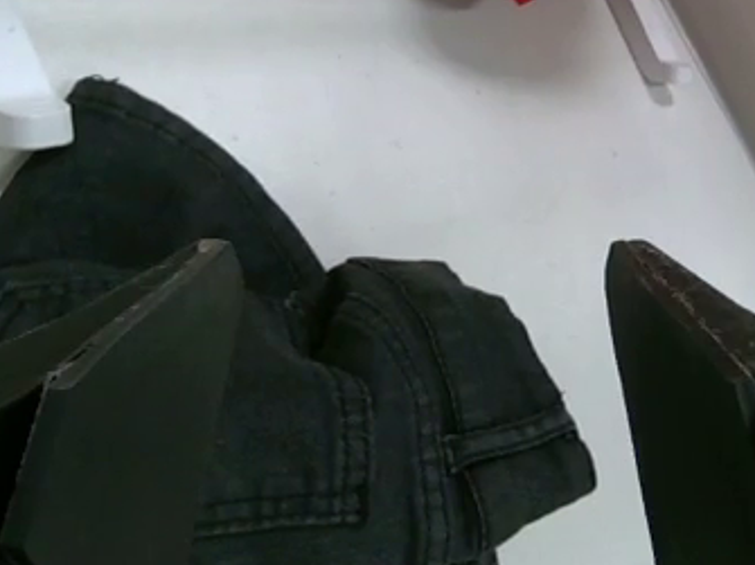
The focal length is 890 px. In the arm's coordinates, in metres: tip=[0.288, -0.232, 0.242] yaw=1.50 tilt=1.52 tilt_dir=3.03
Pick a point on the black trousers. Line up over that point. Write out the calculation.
Black trousers: at (397, 433)
Where the gripper would land: (39, 521)
Offset right in the picture ≈ 0.079 m
Offset up in the picture ≈ 0.018 m
Picture right, in the arm's axes = (cos(yaw), sin(yaw)) = (cos(1.50), sin(1.50)) = (0.071, 0.997)
Picture up, in the arm's axes = (-sin(yaw), cos(yaw)) = (-0.997, 0.071)
Move = offset right · picture right + offset up · picture up = 0.079 · (0.071, 0.997) + 0.018 · (-0.997, 0.071) = (-0.012, 0.080) m
Goal = tip + move = (0.288, -0.232) + (-0.012, 0.080) = (0.276, -0.152) m
Distance to move = √((-0.012)² + 0.080²) = 0.081 m
Lined up before the move (within 0.02 m)? 0.081 ≥ 0.02, so no
